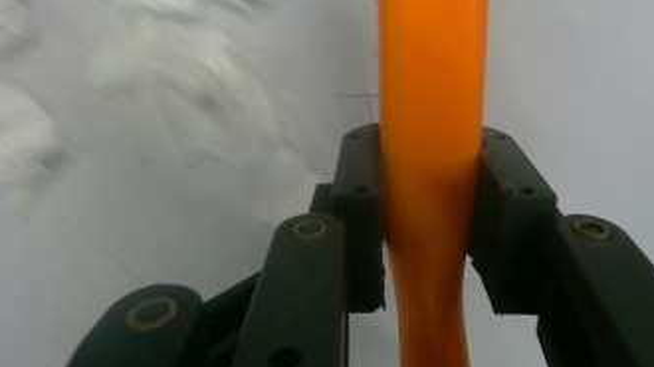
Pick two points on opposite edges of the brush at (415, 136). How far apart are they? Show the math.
True size ≈ 2.1 cm
Edge pixels: (379, 136), (480, 136)
Apparent size = 480 - 379 = 101 px
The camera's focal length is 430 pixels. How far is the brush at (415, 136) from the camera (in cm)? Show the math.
Depth = focal length * true size / apparent size = 430 * 2.1 / 101 = 8.9 cm
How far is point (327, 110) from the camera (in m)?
0.199
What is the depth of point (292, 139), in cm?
19.8
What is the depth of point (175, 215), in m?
0.197
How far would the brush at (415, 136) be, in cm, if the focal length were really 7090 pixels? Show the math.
Depth = focal length * true size / apparent size = 7090 * 2.1 / 101 = 147.4 cm
